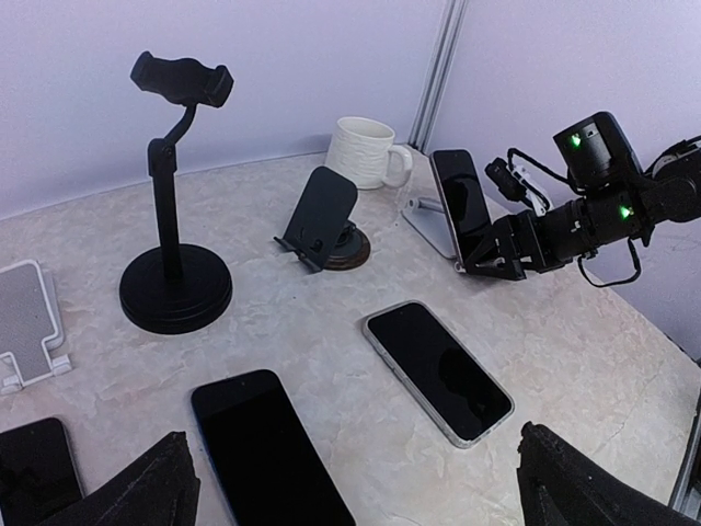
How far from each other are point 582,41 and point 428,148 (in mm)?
418

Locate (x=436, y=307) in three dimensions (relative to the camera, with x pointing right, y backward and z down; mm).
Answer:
(90, -403, 46)

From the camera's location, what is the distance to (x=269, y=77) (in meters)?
0.540

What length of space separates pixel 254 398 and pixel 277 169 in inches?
15.47

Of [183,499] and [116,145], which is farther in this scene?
[116,145]

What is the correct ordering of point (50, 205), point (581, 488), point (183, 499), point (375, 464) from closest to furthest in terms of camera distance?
point (581, 488) < point (183, 499) < point (375, 464) < point (50, 205)

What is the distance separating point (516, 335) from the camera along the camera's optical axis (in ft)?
1.282

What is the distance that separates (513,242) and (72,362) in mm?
424

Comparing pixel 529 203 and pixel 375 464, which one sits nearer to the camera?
pixel 375 464

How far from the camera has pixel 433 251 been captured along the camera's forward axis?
0.486m

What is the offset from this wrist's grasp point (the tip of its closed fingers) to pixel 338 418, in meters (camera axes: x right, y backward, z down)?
(-0.011, -0.188, 0.068)

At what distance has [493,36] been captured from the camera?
621mm

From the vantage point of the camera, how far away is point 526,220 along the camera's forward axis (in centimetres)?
36.6

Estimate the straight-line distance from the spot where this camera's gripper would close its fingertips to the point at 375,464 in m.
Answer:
0.189

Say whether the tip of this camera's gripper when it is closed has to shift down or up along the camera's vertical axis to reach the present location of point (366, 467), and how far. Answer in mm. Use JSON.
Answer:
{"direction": "down", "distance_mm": 96}

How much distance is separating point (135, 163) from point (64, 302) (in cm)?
26.2

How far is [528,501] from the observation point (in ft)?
0.274

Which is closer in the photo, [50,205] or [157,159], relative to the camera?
[157,159]

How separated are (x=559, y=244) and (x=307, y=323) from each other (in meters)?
0.262

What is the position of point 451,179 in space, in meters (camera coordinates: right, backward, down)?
(0.121, -0.451, -0.102)

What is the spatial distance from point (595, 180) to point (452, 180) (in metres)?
0.178

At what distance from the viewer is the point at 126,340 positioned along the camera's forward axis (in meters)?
0.292

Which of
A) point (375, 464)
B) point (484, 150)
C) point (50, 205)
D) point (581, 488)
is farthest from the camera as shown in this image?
point (484, 150)

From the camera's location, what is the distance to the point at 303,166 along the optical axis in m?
0.603

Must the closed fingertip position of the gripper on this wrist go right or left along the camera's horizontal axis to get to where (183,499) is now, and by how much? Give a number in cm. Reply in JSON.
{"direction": "left", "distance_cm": 4.7}

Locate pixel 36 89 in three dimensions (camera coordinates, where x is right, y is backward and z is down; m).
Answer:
(-0.389, -0.332, -0.215)

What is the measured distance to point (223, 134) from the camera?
0.554 metres
